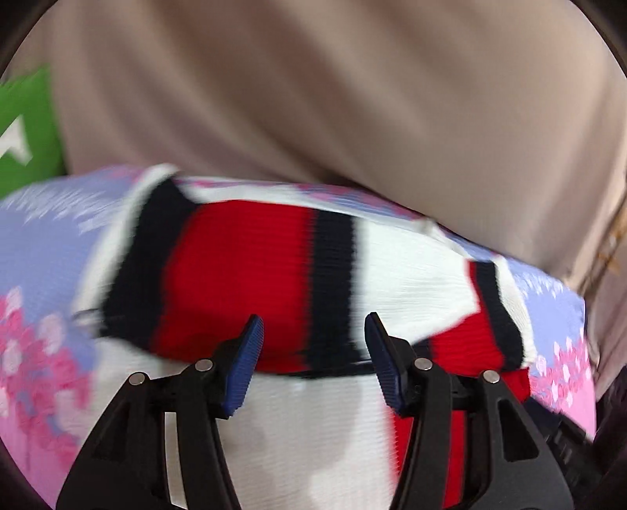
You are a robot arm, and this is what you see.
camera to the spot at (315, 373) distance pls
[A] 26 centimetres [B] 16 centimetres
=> [B]
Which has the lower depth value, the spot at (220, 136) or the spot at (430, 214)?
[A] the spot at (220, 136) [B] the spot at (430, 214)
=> [A]
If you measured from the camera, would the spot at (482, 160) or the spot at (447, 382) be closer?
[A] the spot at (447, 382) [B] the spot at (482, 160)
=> [A]
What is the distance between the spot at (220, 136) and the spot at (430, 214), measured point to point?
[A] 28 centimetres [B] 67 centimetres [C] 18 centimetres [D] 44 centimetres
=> [A]
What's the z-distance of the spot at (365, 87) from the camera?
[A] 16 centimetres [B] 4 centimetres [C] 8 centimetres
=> [A]
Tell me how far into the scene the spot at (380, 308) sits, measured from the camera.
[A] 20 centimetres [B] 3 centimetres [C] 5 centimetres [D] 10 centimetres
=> [A]
